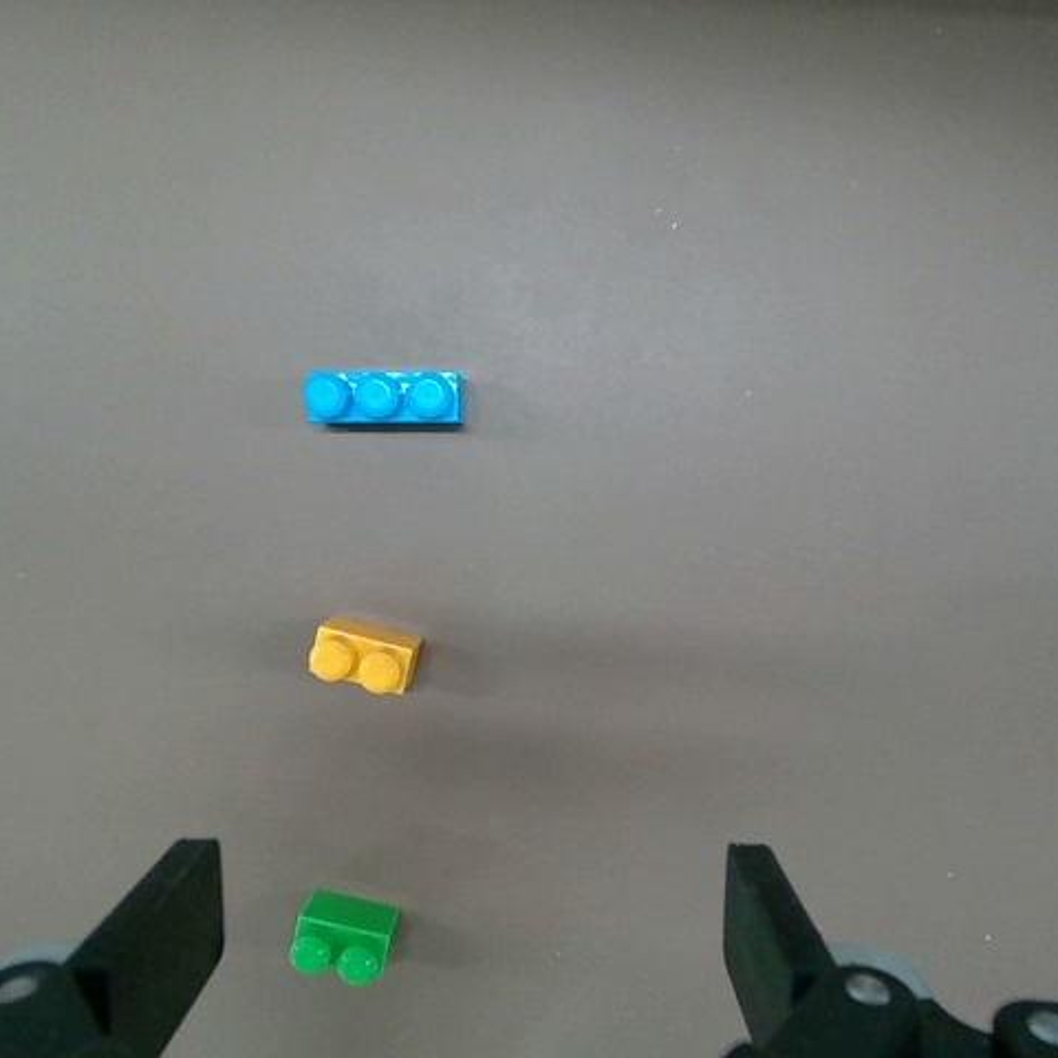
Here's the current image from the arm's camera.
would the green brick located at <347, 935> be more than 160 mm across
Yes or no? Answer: No.
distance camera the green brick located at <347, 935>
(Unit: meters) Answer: 0.563 m.
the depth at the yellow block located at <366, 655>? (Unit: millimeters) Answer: 541 mm.
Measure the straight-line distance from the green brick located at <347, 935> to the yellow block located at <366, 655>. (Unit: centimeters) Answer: 19.1 cm.
